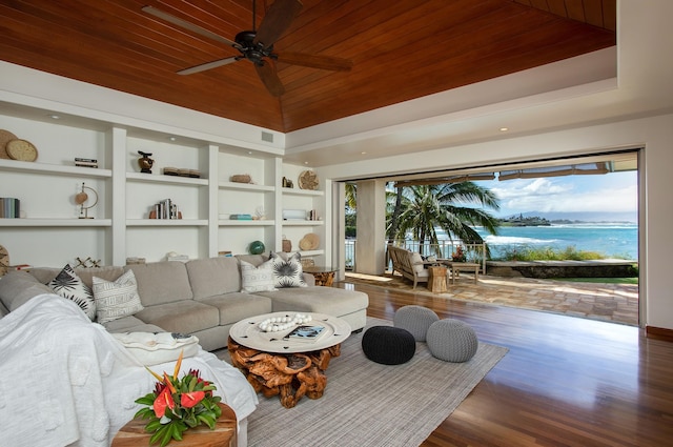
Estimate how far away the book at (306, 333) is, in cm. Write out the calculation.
Edges: (283, 337), (324, 327)
Physical size ≈ 33.8 cm
Size in pixels = sqrt((324 - 283)^2 + (337 - 327)^2) = 42 px
Focal length ≈ 340 px
Distance = focal length * physical size / size in pixels = 340 * 33.8 / 42 = 273.6 cm
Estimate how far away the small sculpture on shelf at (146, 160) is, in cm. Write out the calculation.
Edges: (145, 152), (145, 173)
Physical size ≈ 29.9 cm
Size in pixels = 173 - 152 = 21 px
Distance = focal length * physical size / size in pixels = 340 * 29.9 / 21 = 484.1 cm
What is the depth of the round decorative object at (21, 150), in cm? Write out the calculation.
Edges: (5, 148), (38, 152)
Physical size ≈ 38.0 cm
Size in pixels = sqrt((38 - 5)^2 + (152 - 148)^2) = 33 px
Distance = focal length * physical size / size in pixels = 340 * 38.0 / 33 = 391.5 cm
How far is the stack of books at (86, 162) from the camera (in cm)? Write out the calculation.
Edges: (74, 161), (98, 163)
Physical size ≈ 30.0 cm
Size in pixels = sqrt((98 - 74)^2 + (163 - 161)^2) = 24 px
Distance = focal length * physical size / size in pixels = 340 * 30.0 / 24 = 425.0 cm
